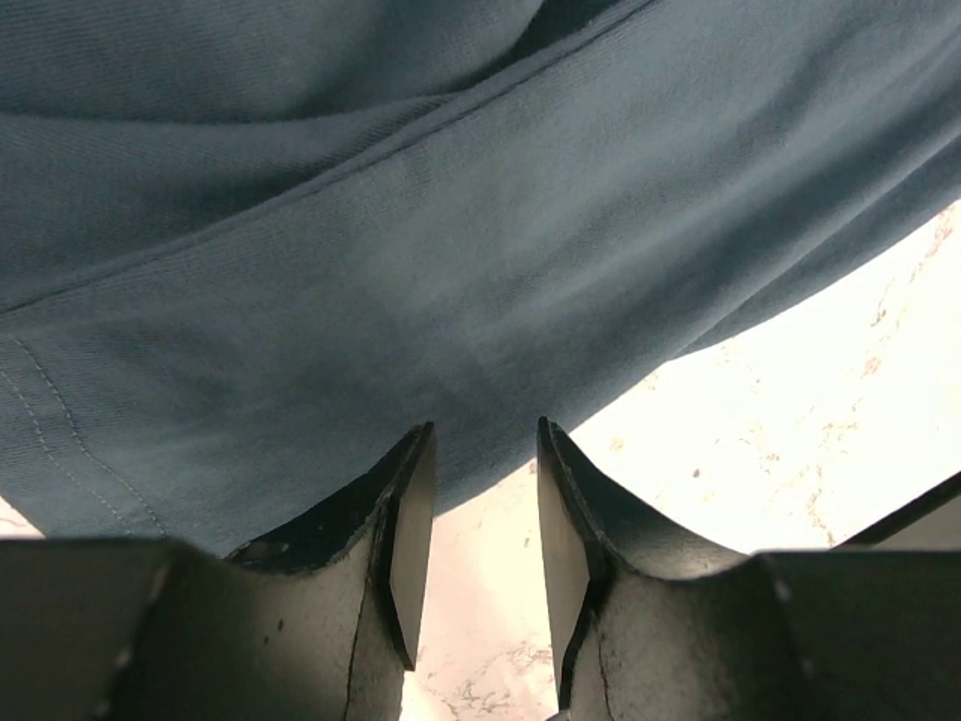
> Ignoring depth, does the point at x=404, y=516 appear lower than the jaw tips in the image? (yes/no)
yes
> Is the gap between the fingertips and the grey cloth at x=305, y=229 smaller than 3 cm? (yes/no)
no
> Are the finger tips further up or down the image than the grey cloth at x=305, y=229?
down
